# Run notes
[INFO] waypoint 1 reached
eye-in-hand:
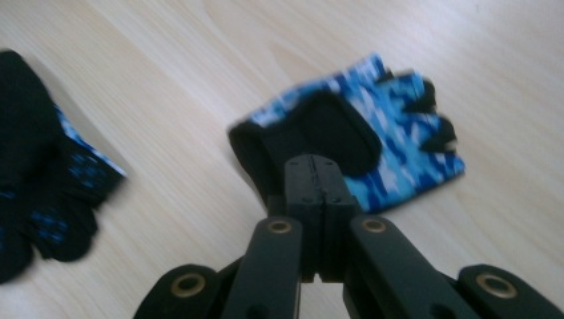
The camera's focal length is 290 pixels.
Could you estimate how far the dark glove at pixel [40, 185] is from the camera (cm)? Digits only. 15.3
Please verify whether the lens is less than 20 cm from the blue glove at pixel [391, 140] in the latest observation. yes
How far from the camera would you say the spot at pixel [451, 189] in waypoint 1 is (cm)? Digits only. 16.0
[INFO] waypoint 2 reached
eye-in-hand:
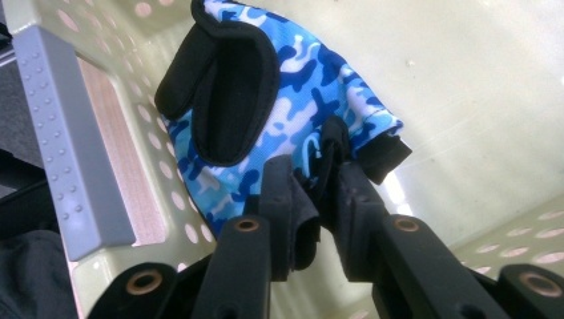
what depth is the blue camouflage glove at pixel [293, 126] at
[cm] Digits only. 9.5
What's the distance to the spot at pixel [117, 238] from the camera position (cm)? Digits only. 7.9
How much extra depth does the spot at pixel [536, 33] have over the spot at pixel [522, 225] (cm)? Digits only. 3.6
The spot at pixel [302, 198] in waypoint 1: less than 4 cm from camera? no
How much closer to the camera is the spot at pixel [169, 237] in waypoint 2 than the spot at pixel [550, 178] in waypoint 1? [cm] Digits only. 6.0
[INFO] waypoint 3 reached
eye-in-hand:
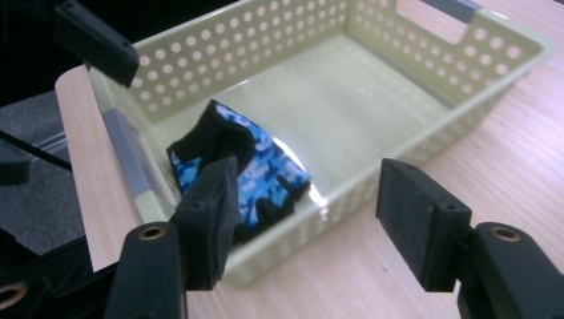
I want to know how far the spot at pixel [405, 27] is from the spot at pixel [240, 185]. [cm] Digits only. 23.3
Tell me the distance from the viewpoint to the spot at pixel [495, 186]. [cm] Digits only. 23.5
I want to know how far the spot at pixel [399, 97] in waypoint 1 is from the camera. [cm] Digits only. 15.7
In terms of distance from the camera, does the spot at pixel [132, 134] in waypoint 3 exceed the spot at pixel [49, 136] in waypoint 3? no
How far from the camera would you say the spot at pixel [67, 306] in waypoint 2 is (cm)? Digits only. 24.5
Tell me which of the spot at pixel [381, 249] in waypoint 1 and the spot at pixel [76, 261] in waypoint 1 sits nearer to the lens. spot at pixel [381, 249] in waypoint 1
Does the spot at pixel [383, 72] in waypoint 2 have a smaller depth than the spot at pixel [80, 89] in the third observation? yes
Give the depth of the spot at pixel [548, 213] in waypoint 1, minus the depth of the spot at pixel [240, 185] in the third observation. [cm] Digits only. -7.1
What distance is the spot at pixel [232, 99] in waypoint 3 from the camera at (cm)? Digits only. 31.3
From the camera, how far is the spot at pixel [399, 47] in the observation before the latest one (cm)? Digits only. 16.6
